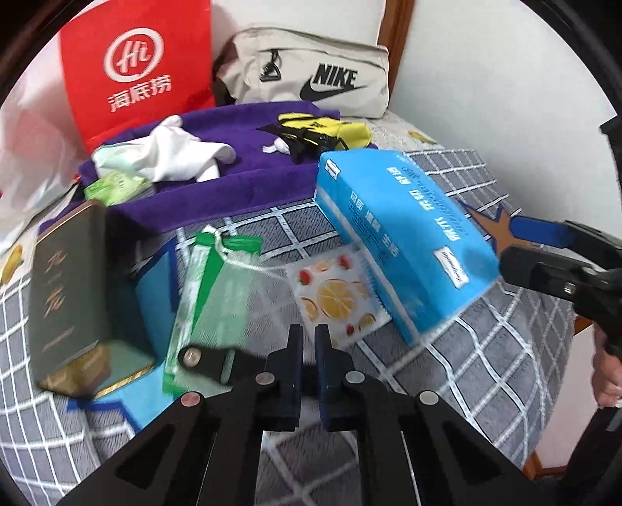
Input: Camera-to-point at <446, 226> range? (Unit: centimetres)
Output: The depth is 14.1 cm.
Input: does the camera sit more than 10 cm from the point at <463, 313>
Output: yes
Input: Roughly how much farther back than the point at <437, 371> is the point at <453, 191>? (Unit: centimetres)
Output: I'd say 13.4 cm.
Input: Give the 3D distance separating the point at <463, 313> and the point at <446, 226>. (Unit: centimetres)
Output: roughly 8.5 cm
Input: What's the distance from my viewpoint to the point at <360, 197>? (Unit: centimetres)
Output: 15.4 cm, roughly.
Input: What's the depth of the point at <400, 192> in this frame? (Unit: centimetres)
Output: Somewhere near 15.5 cm.
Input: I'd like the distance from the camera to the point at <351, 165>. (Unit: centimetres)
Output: Estimated at 16.9 cm.
